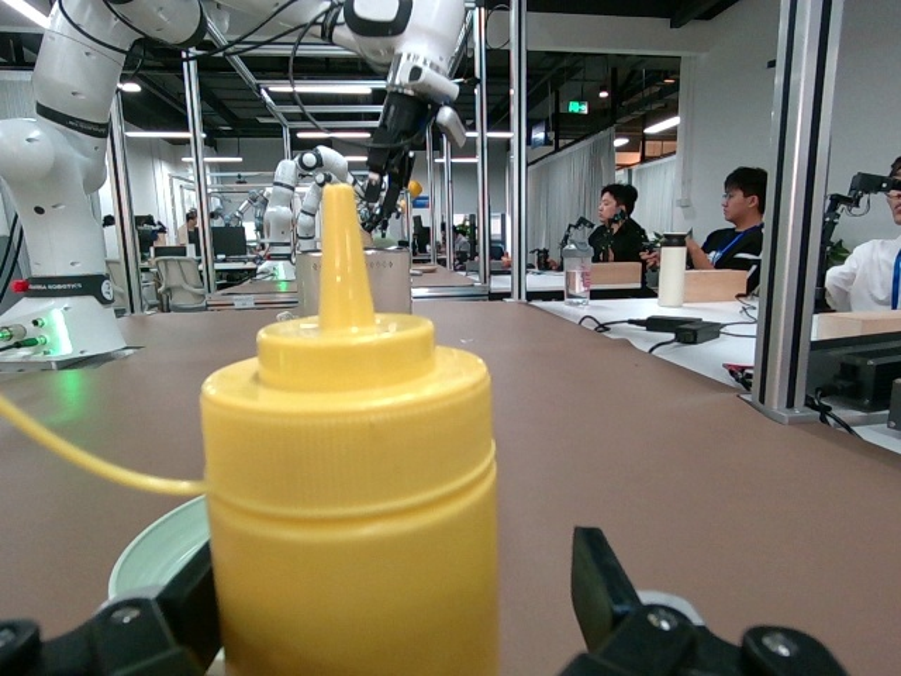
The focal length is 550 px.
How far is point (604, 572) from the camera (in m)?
0.122
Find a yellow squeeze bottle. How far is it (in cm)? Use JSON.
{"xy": [348, 444], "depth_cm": 8.6}
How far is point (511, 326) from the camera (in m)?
1.249
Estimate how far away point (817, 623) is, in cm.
27.2
